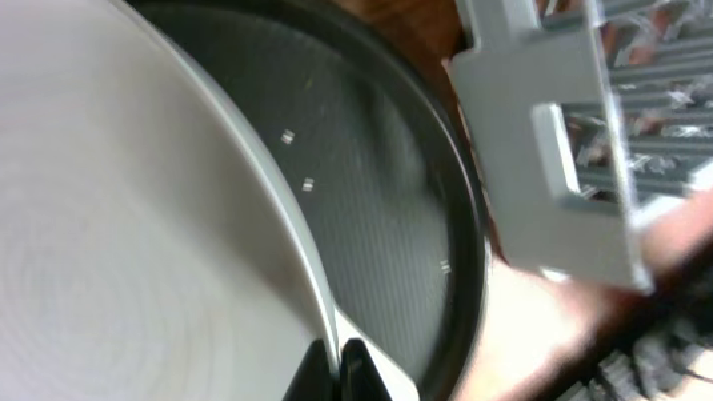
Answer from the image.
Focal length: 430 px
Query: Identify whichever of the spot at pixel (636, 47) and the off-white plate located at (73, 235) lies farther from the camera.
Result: the spot at pixel (636, 47)
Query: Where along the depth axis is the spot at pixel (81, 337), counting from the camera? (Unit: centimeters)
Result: roughly 12.1 centimeters
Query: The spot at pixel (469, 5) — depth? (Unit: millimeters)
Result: roughly 243 millimeters
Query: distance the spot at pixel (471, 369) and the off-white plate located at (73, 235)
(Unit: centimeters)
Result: roughly 29.4 centimeters
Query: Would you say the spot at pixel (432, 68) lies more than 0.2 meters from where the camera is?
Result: yes
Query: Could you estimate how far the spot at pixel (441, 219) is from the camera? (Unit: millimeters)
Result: roughly 296 millimeters
